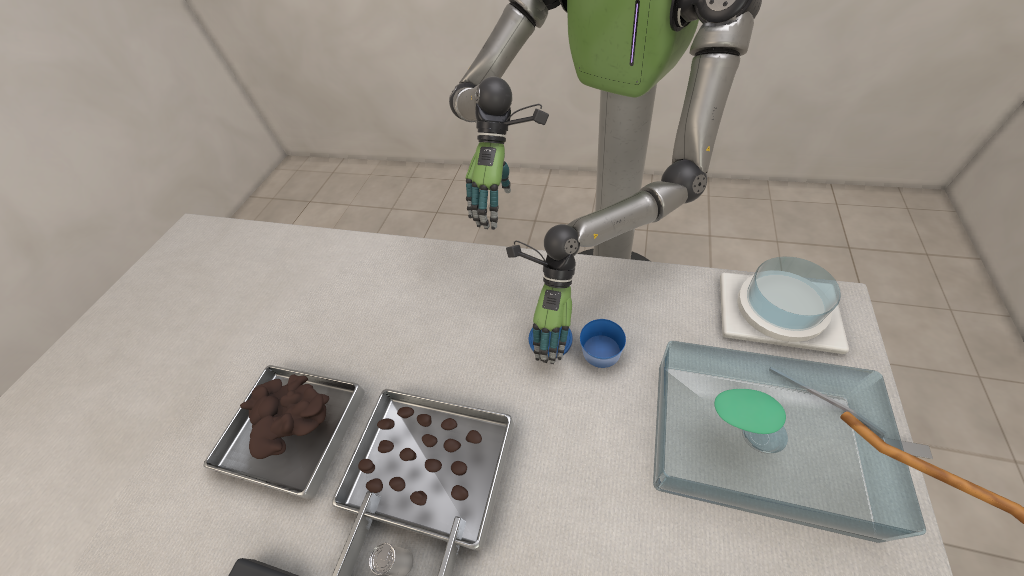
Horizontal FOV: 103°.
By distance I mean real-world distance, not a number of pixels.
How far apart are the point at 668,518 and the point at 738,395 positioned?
252mm

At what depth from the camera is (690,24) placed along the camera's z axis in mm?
927

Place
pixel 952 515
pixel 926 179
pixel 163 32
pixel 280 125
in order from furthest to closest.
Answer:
1. pixel 280 125
2. pixel 163 32
3. pixel 926 179
4. pixel 952 515

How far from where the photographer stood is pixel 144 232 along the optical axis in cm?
220.0

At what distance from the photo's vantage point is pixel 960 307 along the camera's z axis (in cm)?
166.2

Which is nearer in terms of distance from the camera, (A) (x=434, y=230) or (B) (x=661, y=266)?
(B) (x=661, y=266)

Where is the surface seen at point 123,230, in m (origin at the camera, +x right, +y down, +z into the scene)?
(-1.999, -0.296, 2.107)

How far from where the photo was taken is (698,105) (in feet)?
2.75

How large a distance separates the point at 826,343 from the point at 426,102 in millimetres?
2256

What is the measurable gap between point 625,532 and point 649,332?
0.42 meters

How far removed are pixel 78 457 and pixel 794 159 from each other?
114.76 inches

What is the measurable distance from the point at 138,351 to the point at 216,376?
0.949 feet

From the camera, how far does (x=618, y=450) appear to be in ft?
2.65

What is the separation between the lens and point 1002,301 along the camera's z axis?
165.4cm

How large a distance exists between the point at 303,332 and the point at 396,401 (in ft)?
1.18

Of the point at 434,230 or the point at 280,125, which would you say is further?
the point at 280,125

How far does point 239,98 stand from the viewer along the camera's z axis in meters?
2.62

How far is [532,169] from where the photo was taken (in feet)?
8.40

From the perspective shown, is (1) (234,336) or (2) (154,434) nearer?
(2) (154,434)

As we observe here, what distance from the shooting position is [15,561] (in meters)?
0.83

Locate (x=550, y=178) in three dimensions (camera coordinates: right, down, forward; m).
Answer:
(0.234, -0.664, 2.484)

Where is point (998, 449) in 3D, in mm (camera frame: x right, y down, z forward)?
(1607, 534, 1353)

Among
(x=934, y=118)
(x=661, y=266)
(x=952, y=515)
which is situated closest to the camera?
(x=661, y=266)
